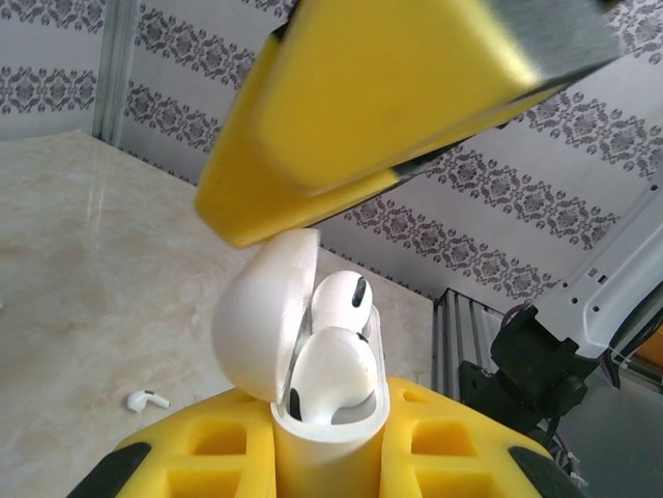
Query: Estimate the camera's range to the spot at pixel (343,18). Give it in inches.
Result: 2.1
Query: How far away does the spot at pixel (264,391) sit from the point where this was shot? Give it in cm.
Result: 6.8
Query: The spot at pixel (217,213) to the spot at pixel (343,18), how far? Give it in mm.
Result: 53
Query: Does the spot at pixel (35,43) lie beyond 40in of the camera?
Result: nope
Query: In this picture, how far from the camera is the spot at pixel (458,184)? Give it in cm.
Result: 68.3
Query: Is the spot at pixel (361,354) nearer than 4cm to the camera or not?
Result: nope
